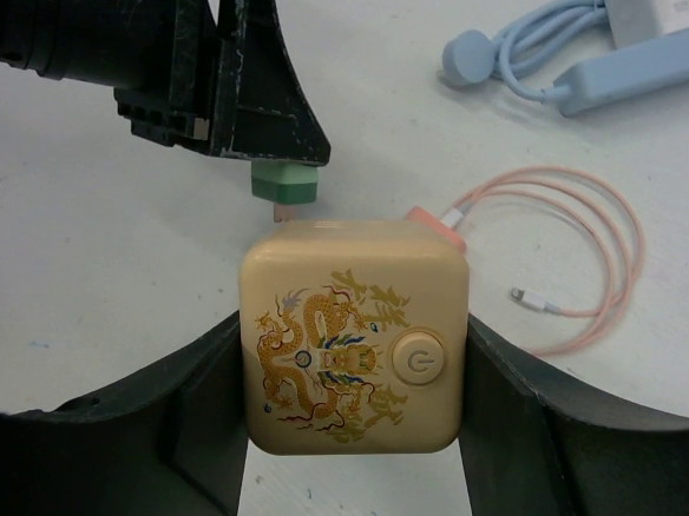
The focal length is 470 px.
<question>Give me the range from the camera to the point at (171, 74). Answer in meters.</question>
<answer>Estimated at 0.194 m.</answer>
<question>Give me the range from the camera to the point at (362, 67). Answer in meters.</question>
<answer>Estimated at 0.378 m.</answer>
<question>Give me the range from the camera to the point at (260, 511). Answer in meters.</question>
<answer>Estimated at 0.262 m.</answer>
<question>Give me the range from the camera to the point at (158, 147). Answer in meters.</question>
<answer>Estimated at 0.376 m.</answer>
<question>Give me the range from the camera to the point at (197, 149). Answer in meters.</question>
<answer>Estimated at 0.216 m.</answer>
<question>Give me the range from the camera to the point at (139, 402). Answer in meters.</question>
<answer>Estimated at 0.074 m.</answer>
